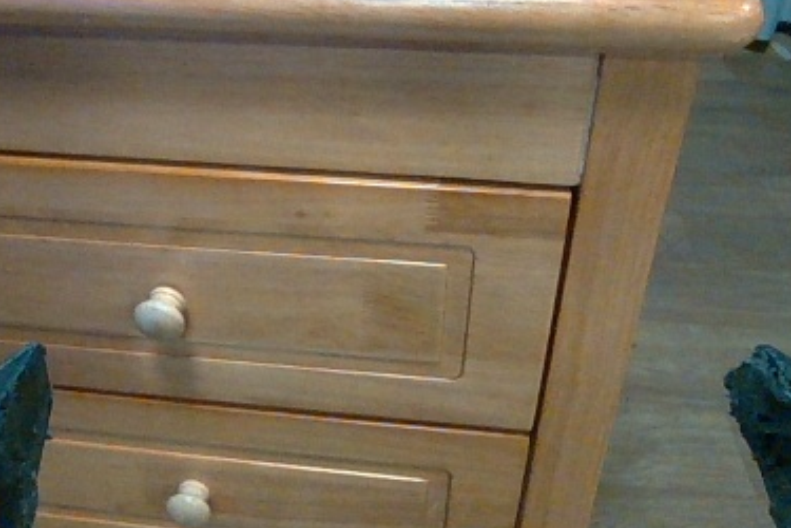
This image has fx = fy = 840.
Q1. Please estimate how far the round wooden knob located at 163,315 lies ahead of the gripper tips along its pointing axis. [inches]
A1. about 9.1 inches

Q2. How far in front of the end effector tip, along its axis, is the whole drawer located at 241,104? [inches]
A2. about 9.6 inches

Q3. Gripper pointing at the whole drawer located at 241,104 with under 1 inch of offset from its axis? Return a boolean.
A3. false

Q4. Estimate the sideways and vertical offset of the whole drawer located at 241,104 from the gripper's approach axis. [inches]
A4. 1.5 inches left, 3.1 inches down

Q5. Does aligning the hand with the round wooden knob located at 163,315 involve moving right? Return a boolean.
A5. false

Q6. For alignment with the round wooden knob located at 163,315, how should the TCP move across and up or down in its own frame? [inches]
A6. 3.1 inches left, 7.2 inches down

